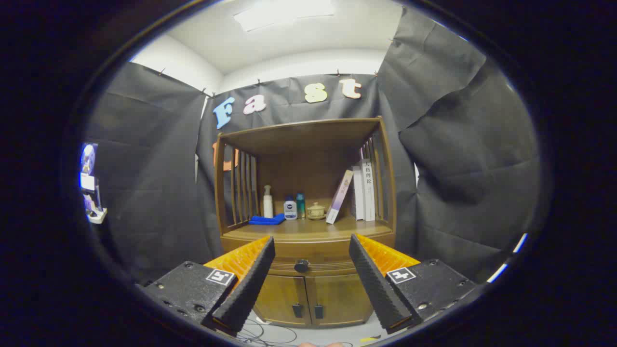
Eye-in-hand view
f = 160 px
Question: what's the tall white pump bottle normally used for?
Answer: It's for dispensing a liquid such as soap or lotion by pressing the pump.

Question: camera to the small lidded pot at (316,211) distance pls
Answer: 649 mm

Question: How far from the camera would you say the dark round knob at (301,265) is?
Answer: 330 mm

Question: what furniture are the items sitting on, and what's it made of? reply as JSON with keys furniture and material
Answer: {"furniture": "cabinet", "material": "wood"}

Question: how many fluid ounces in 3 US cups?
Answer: 24 fluid ounces

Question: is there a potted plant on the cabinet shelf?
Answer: No, there's no potted plant on the shelf.

